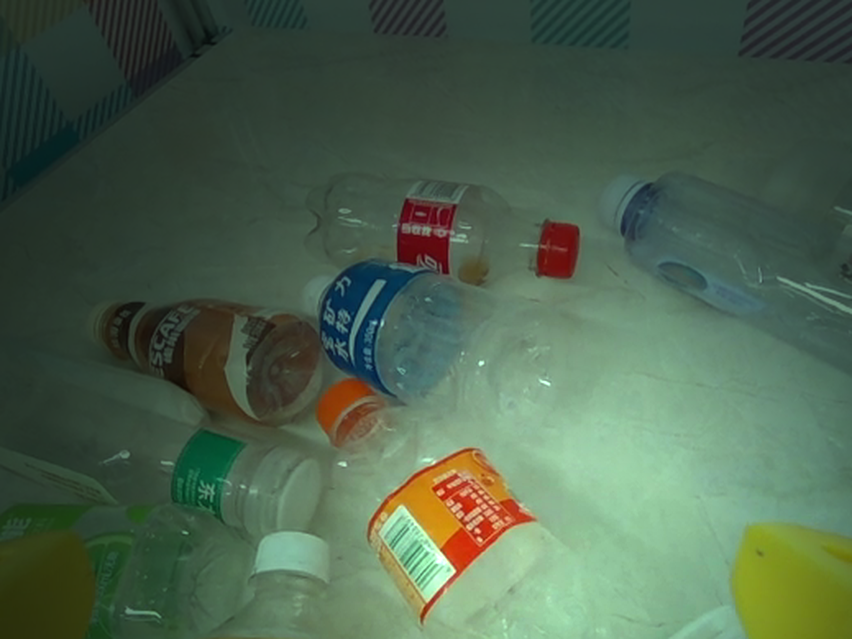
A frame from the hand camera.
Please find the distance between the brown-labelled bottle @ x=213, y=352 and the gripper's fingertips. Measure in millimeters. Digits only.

239

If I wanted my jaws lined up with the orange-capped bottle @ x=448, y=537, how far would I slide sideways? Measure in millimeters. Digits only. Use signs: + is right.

16

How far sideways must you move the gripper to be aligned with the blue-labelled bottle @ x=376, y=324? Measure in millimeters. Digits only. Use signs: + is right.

-13

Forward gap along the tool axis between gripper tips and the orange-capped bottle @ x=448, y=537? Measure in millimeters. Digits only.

106

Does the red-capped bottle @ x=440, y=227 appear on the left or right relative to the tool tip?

right

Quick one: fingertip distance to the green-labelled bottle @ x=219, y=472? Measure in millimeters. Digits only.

208

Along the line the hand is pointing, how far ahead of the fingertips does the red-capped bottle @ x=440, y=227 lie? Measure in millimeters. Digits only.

265

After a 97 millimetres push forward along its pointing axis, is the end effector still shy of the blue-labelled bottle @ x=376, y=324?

yes

